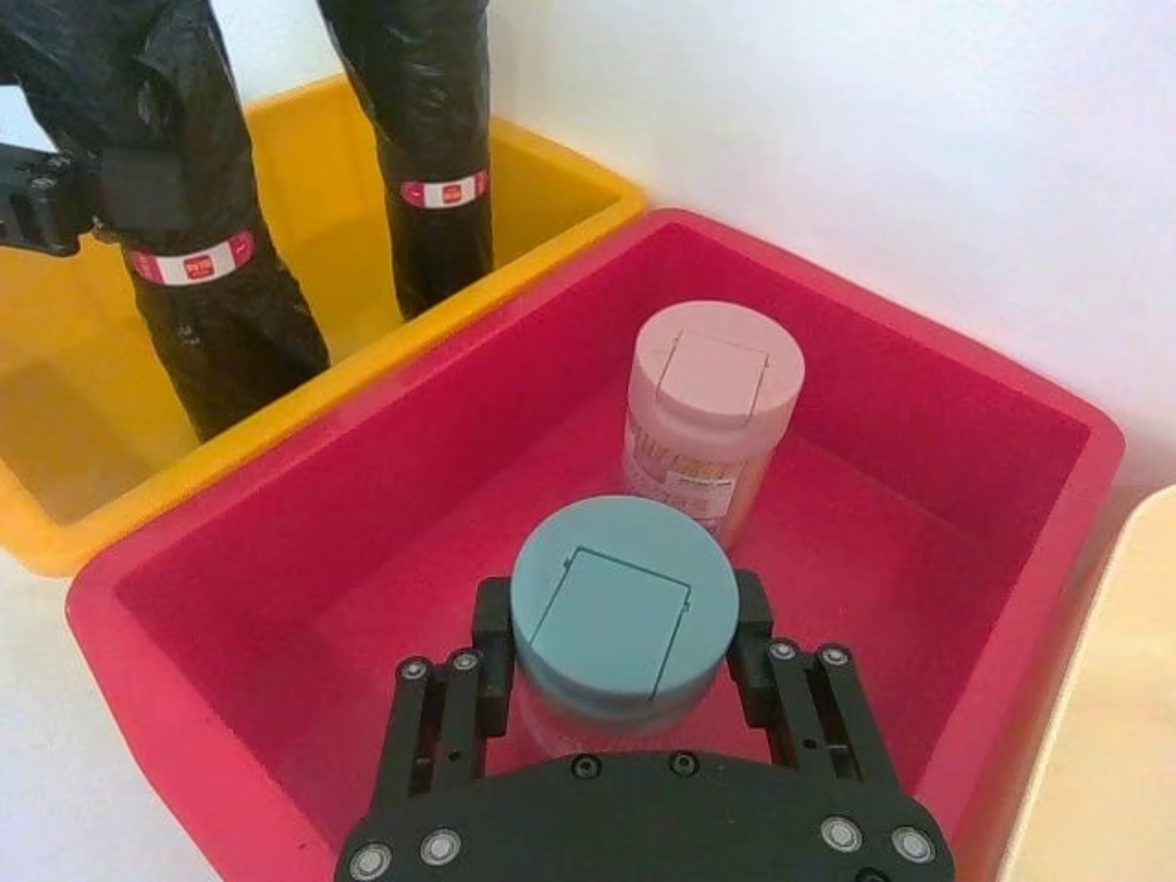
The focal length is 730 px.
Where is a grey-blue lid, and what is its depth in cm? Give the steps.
Position in the image: (623, 596)
Edges: (509, 609), (739, 609)
Span in the image = 739 − 509 = 230 px
Real span ≈ 4.8 cm
Depth = focal length × real span / span in the image = 730 × 4.8 / 230 = 15.2 cm
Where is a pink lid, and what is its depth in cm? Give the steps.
Position in the image: (715, 394)
Edges: (637, 352), (792, 407)
Span in the image = √((792 − 637)² + (407 − 352)²) = 164 px
Real span ≈ 4.6 cm
Depth = focal length × real span / span in the image = 730 × 4.6 / 164 = 20.5 cm
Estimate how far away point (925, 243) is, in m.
0.24
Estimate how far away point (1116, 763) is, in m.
0.22
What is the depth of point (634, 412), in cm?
21.5
